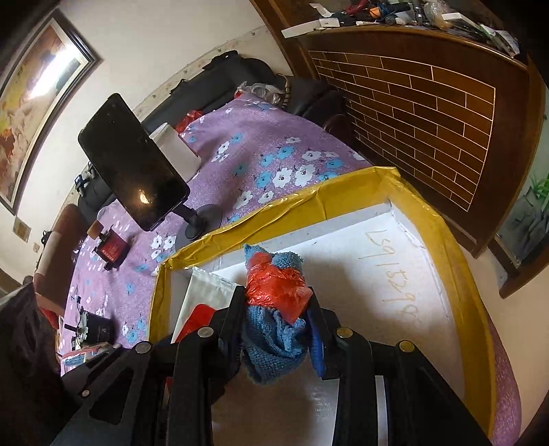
Along the camera's viewing axis, the point at (x=105, y=162) is 17.1 cm out.
The distance from the camera to the point at (x=243, y=69) is 105.2 cm.
The point at (x=150, y=209) has a depth from the camera of 20.4 cm.
